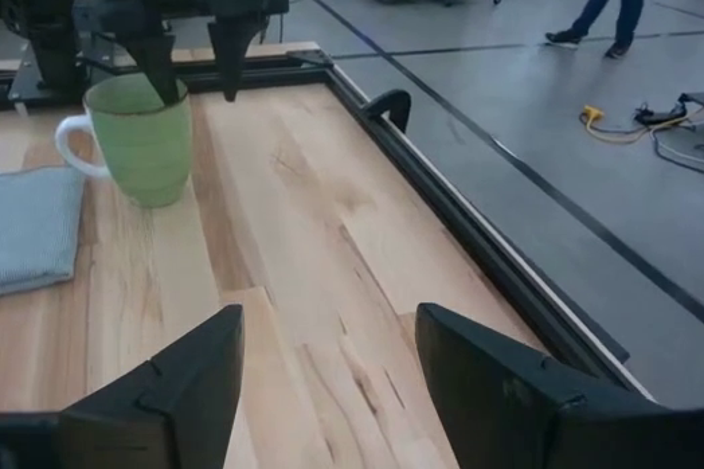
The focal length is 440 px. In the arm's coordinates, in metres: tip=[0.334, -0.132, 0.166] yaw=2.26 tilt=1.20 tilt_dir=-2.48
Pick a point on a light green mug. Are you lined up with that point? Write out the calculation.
Light green mug: pixel (140, 128)
Going straight down, the gripper lands: below the picture
Gap right in the picture ~ -0.125 m
Gap up in the picture ~ 0.259 m
Picture right, in the arm's axes = (cos(yaw), sin(yaw)) = (cos(2.26), sin(2.26)) = (-0.636, 0.772)
Picture up, in the arm's axes = (-sin(yaw), cos(yaw)) = (-0.772, -0.636)
Move = gap right * picture right + gap up * picture up = -0.125 * (-0.636, 0.772) + 0.259 * (-0.772, -0.636) = (-0.120, -0.261) m
Goal = tip + move = (0.334, -0.132) + (-0.120, -0.261) = (0.214, -0.393) m
Distance to move = sqrt((-0.120)**2 + (-0.261)**2) = 0.287 m
Lined up (within 0.02 m)? 0.287 >= 0.02, so no
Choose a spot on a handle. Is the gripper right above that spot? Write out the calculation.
Handle: pixel (77, 122)
Going straight down, the gripper lands: below the picture
Gap right in the picture ~ -0.187 m
Gap up in the picture ~ 0.282 m
Picture right, in the arm's axes = (cos(yaw), sin(yaw)) = (cos(2.26), sin(2.26)) = (-0.636, 0.772)
Picture up, in the arm's axes = (-sin(yaw), cos(yaw)) = (-0.772, -0.636)
Move = gap right * picture right + gap up * picture up = -0.187 * (-0.636, 0.772) + 0.282 * (-0.772, -0.636) = (-0.099, -0.324) m
Goal = tip + move = (0.334, -0.132) + (-0.099, -0.324) = (0.235, -0.456) m
Distance to move = sqrt((-0.099)**2 + (-0.324)**2) = 0.339 m
Lined up (within 0.02 m)? 0.339 >= 0.02, so no
